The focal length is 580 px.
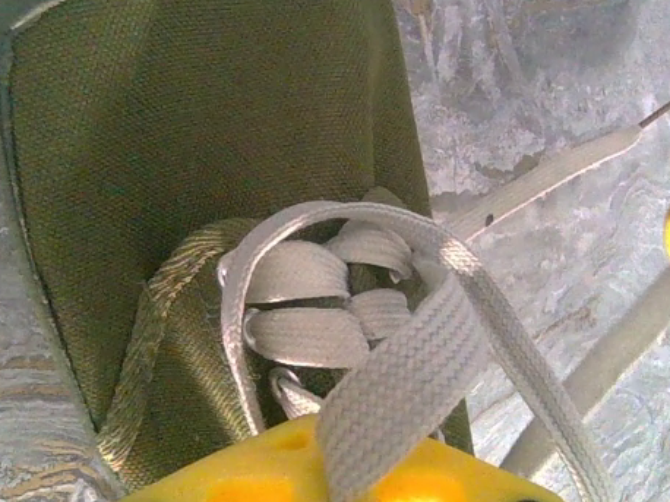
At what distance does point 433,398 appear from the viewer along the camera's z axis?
6.5 centimetres

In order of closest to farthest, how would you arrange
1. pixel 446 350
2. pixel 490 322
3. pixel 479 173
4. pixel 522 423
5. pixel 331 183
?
pixel 446 350 < pixel 490 322 < pixel 331 183 < pixel 479 173 < pixel 522 423

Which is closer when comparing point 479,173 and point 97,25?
point 97,25

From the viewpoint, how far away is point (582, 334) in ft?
0.85

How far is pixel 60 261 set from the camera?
10.5cm

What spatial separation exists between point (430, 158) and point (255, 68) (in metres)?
0.10

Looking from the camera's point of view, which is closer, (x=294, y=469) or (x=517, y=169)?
(x=294, y=469)

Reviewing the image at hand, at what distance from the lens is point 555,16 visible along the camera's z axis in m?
0.23

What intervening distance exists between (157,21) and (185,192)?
3.3 centimetres

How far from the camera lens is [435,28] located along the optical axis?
194 millimetres

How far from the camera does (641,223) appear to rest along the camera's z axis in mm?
277

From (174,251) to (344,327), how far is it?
37 millimetres

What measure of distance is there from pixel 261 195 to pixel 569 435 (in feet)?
0.24

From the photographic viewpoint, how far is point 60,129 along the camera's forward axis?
10.3 centimetres

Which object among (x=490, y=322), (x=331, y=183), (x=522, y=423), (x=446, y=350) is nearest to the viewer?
(x=446, y=350)

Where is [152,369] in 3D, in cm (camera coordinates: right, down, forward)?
(-3.5, 2.3, 11.1)

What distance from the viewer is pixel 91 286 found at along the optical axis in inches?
4.22

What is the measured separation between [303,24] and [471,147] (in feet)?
0.34

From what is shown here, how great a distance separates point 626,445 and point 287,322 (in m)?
0.26

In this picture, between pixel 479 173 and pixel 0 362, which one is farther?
pixel 479 173

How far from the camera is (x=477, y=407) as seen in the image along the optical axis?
0.23 metres

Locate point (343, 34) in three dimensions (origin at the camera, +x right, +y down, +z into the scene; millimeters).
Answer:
(2, -49, 128)

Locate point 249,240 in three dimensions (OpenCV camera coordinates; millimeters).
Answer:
(-15, -2, 103)
